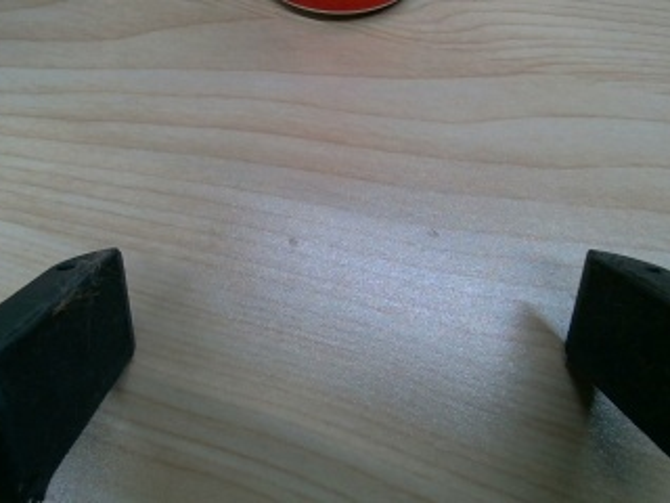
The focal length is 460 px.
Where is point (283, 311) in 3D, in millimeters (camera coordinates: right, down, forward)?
(-11, 13, 99)

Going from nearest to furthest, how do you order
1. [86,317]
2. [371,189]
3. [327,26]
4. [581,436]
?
[86,317] < [581,436] < [371,189] < [327,26]

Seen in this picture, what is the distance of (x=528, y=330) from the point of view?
0.100 metres

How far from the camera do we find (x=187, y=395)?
90mm

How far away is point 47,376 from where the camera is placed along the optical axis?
6.0 centimetres

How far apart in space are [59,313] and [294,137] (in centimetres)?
7.4

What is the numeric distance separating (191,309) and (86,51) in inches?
3.48

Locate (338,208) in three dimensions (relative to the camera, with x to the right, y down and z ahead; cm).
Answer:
(0.1, -1.0, 11.0)

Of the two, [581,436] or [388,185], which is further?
[388,185]

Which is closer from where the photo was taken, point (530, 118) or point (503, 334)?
point (503, 334)

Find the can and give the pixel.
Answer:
[336, 5]

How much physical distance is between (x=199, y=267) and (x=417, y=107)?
0.072 m

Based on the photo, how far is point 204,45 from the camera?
0.132 metres

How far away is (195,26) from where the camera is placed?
135 millimetres

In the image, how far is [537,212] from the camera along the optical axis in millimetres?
113

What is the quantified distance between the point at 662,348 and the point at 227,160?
0.315ft

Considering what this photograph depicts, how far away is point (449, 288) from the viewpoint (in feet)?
0.338

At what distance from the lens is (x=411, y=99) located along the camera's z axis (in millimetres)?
126
